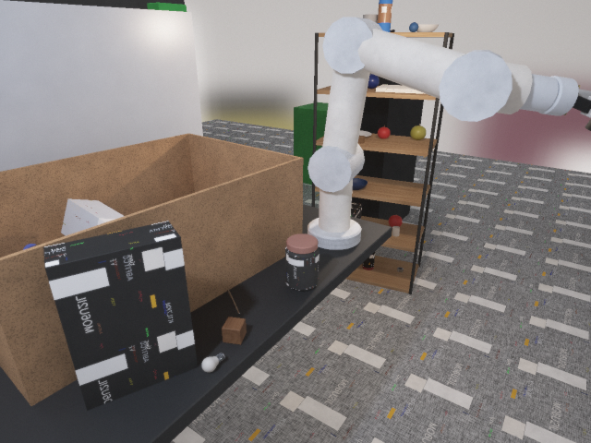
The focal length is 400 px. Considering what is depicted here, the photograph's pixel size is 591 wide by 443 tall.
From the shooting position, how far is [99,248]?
19.46 inches

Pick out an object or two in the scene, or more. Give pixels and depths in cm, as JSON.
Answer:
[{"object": "box", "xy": [123, 309], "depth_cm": 52.0}, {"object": "block", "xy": [234, 330], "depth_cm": 65.3}, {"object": "jar", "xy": [302, 262], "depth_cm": 77.1}, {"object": "bulb", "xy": [211, 362], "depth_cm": 60.1}]

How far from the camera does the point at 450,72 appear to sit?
61.2cm

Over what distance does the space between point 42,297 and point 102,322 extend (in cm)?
9.1

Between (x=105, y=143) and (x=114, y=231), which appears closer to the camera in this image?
(x=114, y=231)

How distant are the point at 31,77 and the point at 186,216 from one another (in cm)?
58.5

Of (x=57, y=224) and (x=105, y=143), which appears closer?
(x=57, y=224)

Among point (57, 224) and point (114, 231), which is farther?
point (57, 224)

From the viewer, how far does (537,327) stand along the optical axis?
191.0cm

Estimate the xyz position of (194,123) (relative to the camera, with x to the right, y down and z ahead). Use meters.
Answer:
(-0.337, -0.328, 1.347)

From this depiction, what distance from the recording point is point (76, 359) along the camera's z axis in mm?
511

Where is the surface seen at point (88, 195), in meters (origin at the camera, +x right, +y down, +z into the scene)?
(-0.479, -0.061, 0.934)

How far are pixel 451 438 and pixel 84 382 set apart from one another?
128.5 centimetres

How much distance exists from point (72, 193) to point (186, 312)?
0.52 metres

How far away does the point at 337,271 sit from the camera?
0.87 meters

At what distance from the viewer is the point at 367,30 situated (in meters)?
0.75

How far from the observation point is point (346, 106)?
83.9cm

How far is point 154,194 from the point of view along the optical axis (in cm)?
107.3
